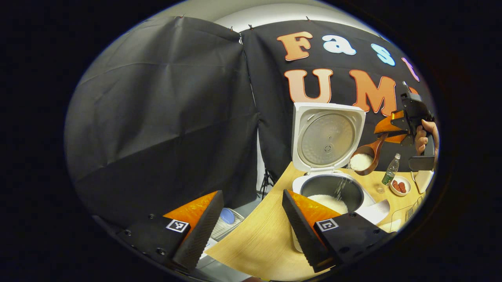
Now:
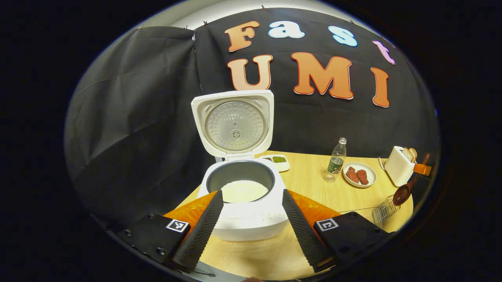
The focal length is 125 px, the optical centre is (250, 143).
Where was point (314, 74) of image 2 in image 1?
[369, 92]
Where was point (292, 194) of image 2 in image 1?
on the gripper
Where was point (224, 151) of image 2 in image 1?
[310, 165]
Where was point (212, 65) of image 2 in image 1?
[265, 72]
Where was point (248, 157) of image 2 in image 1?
[330, 172]
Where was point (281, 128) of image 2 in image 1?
hidden
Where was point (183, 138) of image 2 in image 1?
[234, 146]
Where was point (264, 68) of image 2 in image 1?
[324, 82]
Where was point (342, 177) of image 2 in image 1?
[389, 188]
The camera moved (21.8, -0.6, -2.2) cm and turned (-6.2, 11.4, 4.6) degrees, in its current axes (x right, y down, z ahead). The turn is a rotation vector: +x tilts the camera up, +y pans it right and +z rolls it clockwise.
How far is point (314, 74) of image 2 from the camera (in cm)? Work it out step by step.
In image 1: (369, 92)
Lens distortion: too large to triangulate
Depth by eye ~ 51.0 cm
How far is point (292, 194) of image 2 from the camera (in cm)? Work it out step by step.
In image 1: it moves with the camera, so can't triangulate
Depth by eye ~ 12.6 cm
